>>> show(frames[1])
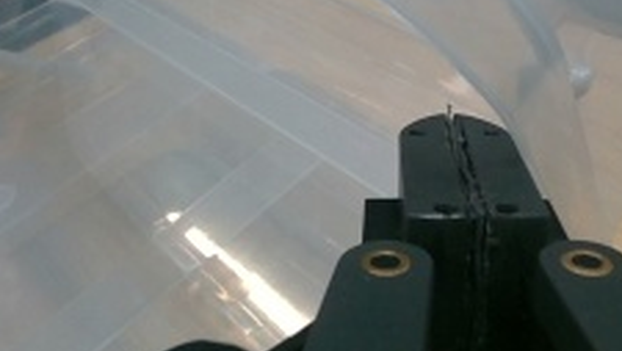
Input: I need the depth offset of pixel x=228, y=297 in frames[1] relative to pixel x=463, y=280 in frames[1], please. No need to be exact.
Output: Roughly 237 mm.
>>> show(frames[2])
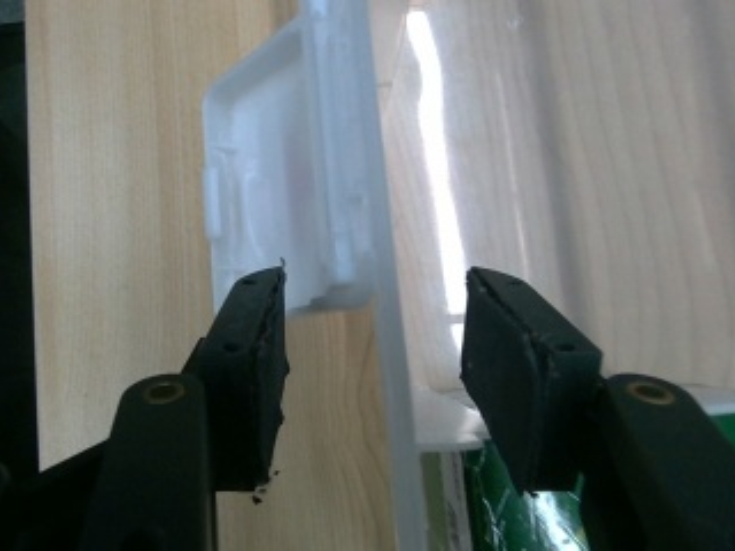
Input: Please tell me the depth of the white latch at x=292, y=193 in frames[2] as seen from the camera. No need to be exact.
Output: I'd say 117 mm.
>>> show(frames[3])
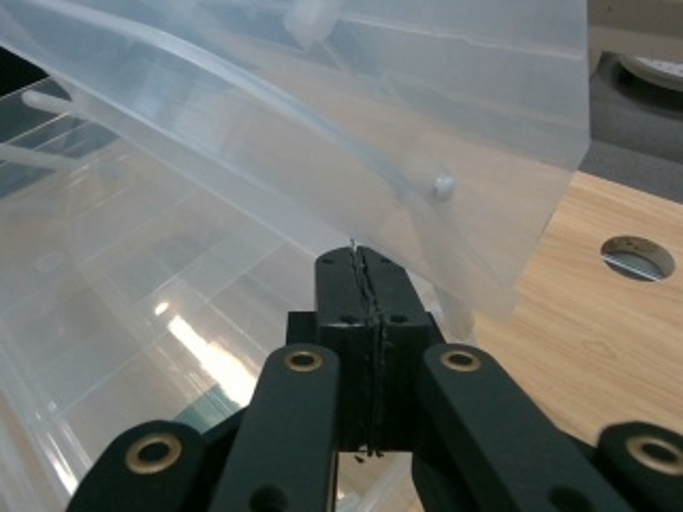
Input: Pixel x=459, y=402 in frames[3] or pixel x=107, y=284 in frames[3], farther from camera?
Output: Farther: pixel x=107, y=284 in frames[3]
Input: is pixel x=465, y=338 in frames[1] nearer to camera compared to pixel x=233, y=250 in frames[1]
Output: Yep.
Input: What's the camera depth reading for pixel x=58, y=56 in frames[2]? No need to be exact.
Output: The camera is 194 mm from pixel x=58, y=56 in frames[2].
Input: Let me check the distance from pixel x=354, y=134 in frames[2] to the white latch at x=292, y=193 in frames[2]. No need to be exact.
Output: About 27 mm, straight-line.
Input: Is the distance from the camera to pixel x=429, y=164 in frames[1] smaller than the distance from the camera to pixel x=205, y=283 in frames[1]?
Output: Yep.
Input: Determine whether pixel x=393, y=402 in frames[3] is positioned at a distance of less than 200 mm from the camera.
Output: Yep.
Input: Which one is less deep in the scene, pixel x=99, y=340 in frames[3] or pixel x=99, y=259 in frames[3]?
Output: Pixel x=99, y=340 in frames[3], I think.
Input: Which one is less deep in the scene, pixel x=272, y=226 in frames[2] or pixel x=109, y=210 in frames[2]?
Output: Pixel x=272, y=226 in frames[2] is nearer the lens.
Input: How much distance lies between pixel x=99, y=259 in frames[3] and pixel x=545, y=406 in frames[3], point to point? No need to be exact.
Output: That's roughly 345 mm.
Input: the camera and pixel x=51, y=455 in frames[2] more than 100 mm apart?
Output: Yep.
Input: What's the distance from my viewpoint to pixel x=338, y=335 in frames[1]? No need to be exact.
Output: That's 62 mm.
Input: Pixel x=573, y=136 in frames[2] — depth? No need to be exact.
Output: Estimated at 202 mm.
